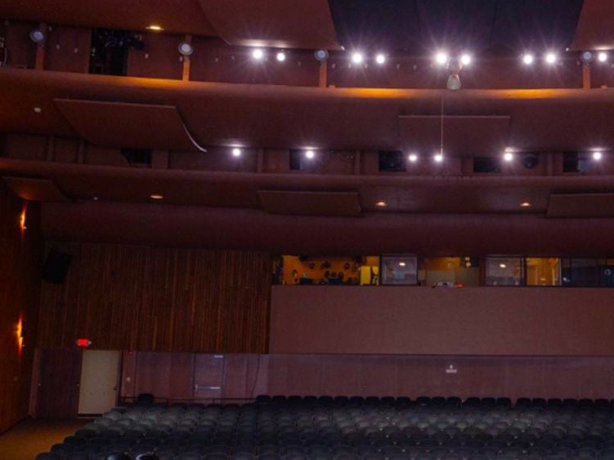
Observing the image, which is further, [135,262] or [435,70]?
[135,262]

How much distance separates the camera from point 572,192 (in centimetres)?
1343

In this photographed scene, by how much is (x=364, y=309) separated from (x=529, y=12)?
9.70m

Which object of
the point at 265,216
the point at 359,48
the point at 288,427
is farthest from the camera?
the point at 265,216

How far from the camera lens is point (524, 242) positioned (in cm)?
1534

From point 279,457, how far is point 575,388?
8.66m

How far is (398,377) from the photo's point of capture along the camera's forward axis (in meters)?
17.4

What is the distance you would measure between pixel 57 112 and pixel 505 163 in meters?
7.39

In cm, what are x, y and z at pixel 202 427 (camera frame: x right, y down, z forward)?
(-164, 330, 1337)

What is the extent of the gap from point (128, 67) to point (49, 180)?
3.65m

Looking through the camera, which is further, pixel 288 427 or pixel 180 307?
pixel 180 307

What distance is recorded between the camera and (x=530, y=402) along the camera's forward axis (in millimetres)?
15679

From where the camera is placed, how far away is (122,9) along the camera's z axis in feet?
36.2

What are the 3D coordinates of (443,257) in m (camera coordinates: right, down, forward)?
(3.17, 0.63, 17.46)

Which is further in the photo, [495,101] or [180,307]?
[180,307]

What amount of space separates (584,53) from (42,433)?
1202 cm

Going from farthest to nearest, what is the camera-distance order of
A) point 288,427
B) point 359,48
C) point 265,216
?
point 265,216
point 288,427
point 359,48

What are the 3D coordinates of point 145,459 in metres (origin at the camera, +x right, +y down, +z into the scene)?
(-2.04, 3.05, 10.78)

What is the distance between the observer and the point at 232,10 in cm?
1024

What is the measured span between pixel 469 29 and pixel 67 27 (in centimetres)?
600

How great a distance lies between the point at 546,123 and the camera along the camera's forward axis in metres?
11.5

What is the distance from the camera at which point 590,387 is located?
16.3m

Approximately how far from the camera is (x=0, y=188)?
47.8 ft
